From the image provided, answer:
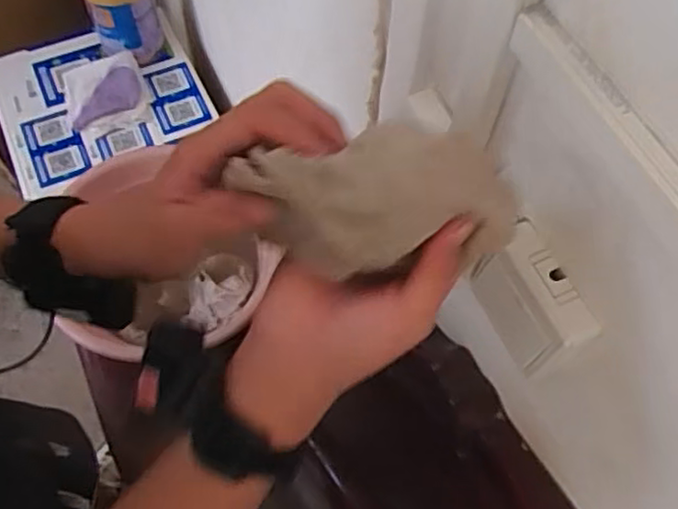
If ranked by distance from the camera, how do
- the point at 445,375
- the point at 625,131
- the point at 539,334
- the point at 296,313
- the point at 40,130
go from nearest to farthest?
the point at 625,131 < the point at 296,313 < the point at 539,334 < the point at 445,375 < the point at 40,130

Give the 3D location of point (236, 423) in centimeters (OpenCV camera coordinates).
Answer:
(-5.4, 9.0, 35.1)

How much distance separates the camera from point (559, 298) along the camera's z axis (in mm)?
400

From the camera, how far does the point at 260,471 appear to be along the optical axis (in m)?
0.353

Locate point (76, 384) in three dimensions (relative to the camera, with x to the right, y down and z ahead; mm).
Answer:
(-579, 287, 1459)

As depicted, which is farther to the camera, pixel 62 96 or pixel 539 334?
pixel 62 96

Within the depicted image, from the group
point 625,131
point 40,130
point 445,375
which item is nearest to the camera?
point 625,131

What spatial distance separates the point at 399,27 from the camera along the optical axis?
18.94 inches

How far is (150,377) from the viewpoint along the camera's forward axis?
35.6 centimetres

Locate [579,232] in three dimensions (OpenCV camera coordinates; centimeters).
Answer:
(13.8, -1.2, 37.9)

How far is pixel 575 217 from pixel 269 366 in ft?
0.626

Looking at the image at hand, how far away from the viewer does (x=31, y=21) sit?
1.740 metres

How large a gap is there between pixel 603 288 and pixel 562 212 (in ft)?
0.161

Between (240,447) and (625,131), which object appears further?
(240,447)

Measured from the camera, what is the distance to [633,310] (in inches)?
14.26

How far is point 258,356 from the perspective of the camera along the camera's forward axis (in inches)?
13.48

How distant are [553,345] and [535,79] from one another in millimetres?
161

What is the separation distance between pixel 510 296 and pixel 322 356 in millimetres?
149

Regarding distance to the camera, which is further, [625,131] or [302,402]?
[302,402]

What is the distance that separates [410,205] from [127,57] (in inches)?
43.25

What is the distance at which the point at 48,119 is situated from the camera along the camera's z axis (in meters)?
1.226

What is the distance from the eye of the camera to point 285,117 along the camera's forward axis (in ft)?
1.131

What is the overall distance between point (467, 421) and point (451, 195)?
0.328m
